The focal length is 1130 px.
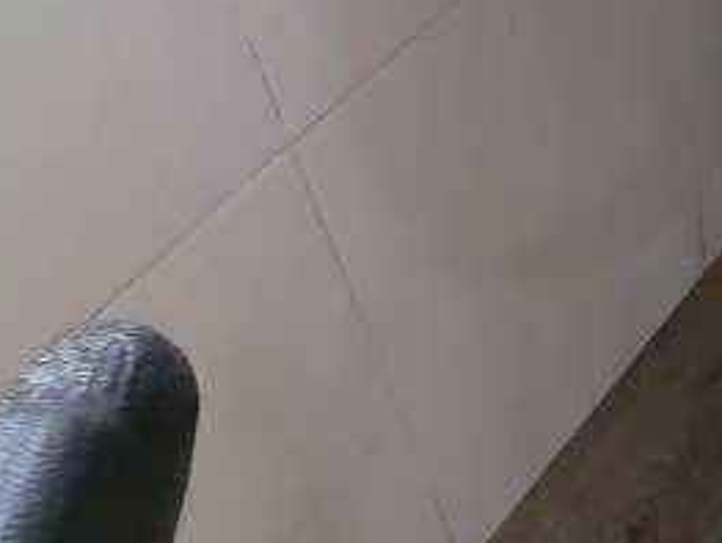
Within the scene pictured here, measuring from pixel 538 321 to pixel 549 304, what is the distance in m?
0.02

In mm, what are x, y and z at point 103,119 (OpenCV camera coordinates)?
(-116, -68, 513)

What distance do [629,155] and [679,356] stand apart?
8.71 inches

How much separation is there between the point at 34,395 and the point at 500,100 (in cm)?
67.2

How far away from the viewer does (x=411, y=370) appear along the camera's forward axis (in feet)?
2.50

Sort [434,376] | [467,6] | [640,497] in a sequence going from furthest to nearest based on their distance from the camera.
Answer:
[640,497] → [434,376] → [467,6]

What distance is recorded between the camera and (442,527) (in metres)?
0.86

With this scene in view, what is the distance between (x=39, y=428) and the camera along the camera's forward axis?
79 millimetres

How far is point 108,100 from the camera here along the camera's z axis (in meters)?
0.51

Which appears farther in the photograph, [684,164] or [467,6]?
[684,164]

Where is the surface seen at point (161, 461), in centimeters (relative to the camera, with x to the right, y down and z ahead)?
(-1.6, 1.5, 9.2)

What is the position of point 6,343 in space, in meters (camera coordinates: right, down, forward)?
(-0.160, 0.032, 0.518)

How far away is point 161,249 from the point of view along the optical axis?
1.851 feet

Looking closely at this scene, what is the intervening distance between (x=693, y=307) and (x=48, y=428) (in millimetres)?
1018

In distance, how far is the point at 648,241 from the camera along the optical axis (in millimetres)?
952

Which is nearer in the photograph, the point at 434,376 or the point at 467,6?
the point at 467,6

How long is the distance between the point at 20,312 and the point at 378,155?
23.5 centimetres

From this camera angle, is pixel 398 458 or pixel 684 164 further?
pixel 684 164

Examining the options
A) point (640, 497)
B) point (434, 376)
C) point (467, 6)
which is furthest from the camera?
point (640, 497)

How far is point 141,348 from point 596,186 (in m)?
0.80

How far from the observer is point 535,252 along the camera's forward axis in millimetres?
828

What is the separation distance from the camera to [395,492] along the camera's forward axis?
798 millimetres

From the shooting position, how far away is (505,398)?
868 mm
